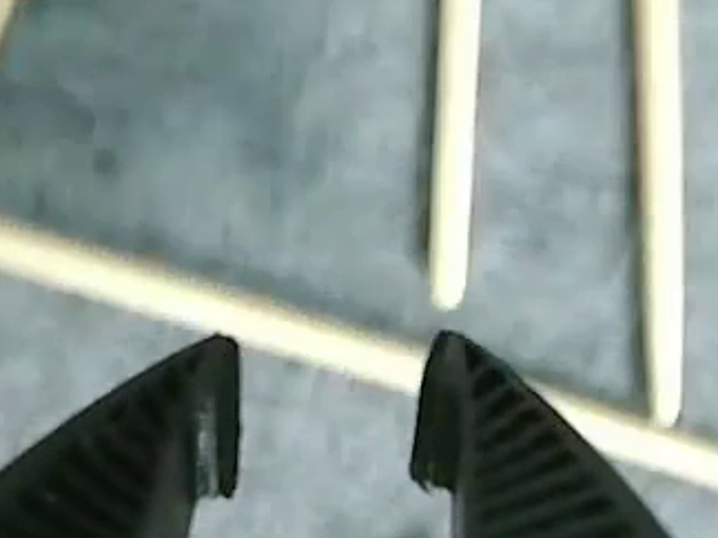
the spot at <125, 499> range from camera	10 cm
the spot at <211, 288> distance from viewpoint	15 cm
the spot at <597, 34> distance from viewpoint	15 cm
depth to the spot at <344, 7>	15 cm
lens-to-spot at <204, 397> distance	11 cm
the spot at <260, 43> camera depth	15 cm
